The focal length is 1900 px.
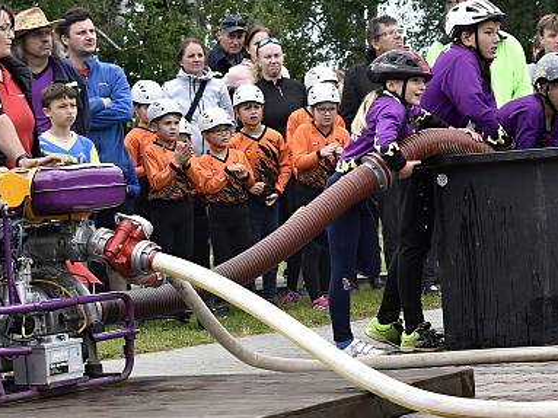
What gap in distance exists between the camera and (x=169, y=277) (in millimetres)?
8389

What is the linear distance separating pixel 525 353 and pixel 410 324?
5.79ft

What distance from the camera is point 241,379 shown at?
27.1 feet

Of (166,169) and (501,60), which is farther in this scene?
(166,169)

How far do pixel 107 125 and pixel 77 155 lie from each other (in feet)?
5.04

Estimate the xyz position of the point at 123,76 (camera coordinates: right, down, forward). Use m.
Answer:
(-1.22, -1.04, 14.81)

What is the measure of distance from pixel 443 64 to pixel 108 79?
3912 mm

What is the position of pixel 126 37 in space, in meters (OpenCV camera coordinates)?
(-2.09, -2.35, 25.88)

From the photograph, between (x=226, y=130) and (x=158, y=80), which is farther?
(x=158, y=80)

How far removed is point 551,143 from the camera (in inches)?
447

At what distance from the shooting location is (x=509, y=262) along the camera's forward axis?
405 inches

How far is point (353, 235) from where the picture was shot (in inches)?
441

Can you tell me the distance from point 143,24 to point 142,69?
0.71 meters

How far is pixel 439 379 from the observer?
25.2ft

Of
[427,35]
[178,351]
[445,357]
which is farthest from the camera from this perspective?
[427,35]

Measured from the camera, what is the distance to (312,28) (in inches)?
1740

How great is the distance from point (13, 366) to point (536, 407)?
228 centimetres

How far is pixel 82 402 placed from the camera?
773 centimetres

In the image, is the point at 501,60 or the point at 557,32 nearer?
the point at 501,60

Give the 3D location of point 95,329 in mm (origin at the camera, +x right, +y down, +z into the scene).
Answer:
(-802, 529, 8285)

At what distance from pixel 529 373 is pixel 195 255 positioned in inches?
255

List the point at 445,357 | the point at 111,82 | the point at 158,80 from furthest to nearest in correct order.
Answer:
the point at 158,80 > the point at 111,82 > the point at 445,357

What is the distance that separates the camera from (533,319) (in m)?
10.2
